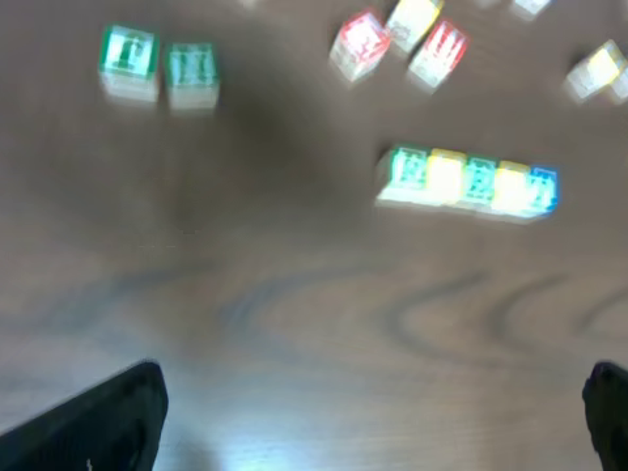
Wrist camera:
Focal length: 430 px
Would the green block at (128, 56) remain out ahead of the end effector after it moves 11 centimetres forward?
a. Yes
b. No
a.

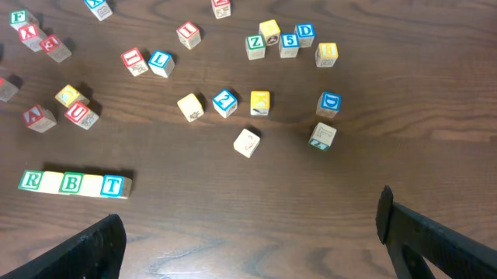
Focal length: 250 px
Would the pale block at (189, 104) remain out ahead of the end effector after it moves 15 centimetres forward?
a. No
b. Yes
b.

